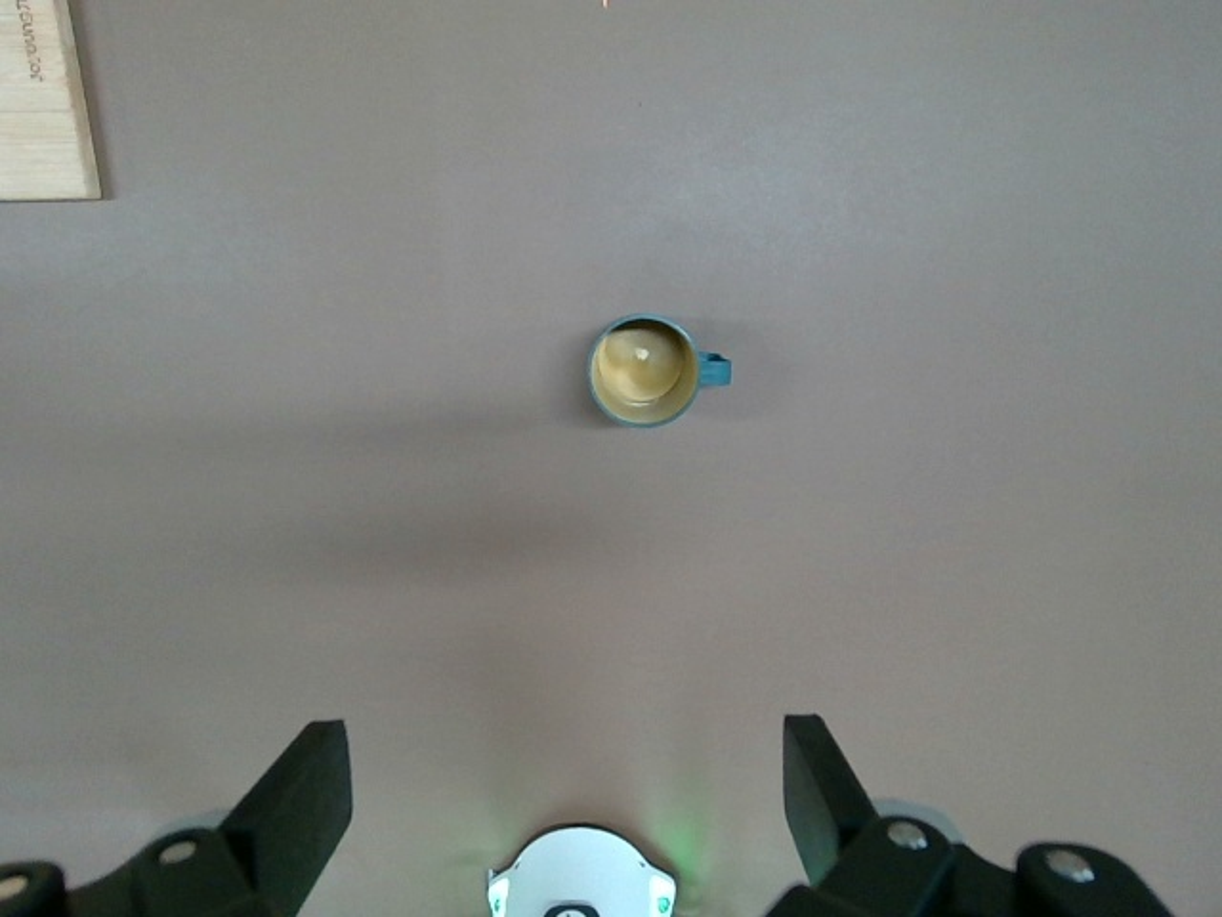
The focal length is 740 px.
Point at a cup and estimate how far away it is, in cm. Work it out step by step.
Pixel: (646, 371)
Opposite edges: (596, 403), (692, 338)
Size in the image = √((692 - 596)² + (403 - 338)²) = 116 px
Actual size ≈ 9.5 cm
Distance = focal length × actual size / size in the image = 740 × 9.5 / 116 = 60.6 cm
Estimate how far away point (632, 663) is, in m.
0.690
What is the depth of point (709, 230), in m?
0.598
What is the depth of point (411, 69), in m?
0.575
